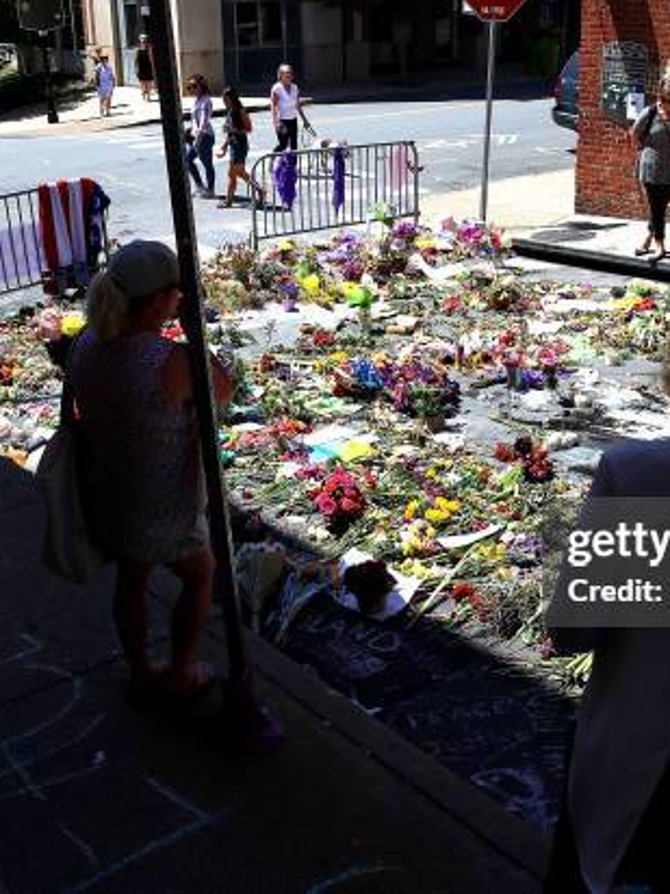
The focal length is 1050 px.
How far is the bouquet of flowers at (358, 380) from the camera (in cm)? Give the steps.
Edges: (333, 378), (384, 378)
Actual size ≈ 35.2 cm
Size in the image = 384 - 333 = 51 px
Depth = focal length × actual size / size in the image = 1050 × 35.2 / 51 = 724.7 cm
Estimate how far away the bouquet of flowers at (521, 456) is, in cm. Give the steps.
Edges: (502, 443), (549, 481)
Actual size ≈ 34.8 cm
Size in the image = √((549 - 502)² + (481 - 443)²) = 60 px
Depth = focal length × actual size / size in the image = 1050 × 34.8 / 60 = 609.0 cm
